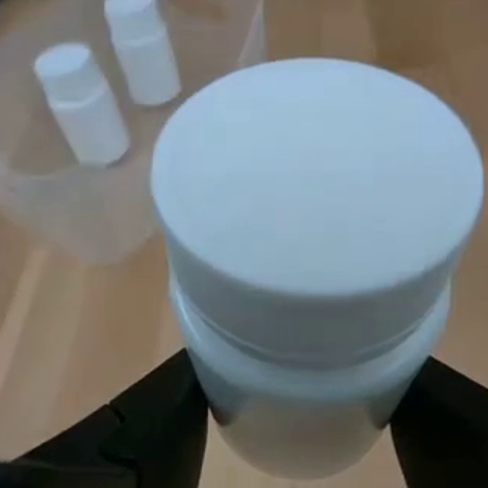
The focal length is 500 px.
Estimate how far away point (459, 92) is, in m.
0.353
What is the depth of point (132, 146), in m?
0.360
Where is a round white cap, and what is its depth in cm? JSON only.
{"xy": [317, 161], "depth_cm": 5.7}
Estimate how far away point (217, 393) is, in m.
0.078
